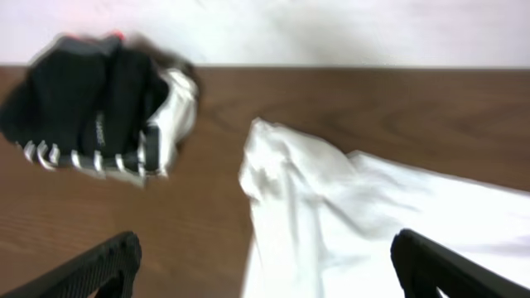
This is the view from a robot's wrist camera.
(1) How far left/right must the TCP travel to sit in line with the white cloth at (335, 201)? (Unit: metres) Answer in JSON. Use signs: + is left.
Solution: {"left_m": -0.095}
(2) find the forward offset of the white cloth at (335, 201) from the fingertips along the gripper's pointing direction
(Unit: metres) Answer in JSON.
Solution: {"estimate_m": 0.231}
